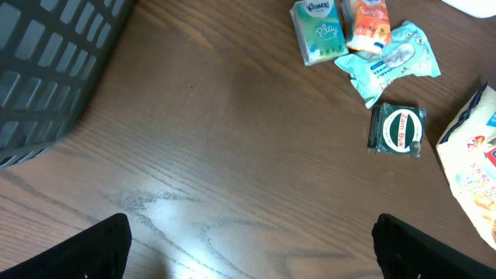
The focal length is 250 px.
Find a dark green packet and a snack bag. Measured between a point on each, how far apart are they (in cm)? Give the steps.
Dark green packet: pixel (398, 120), depth ≈ 32.2 cm
Snack bag: pixel (407, 58), depth ≈ 30.6 cm
Difference across the image ≈ 7.5 cm
Depth difference = 32.2 - 30.6 = 1.6 cm
Total distance = sqrt(difference across the image^2 + depth difference^2) = sqrt(7.5^2 + 1.6^2) = 7.7 cm
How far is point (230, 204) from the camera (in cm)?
32.3
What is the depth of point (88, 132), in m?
0.299
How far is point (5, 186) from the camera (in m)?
0.290
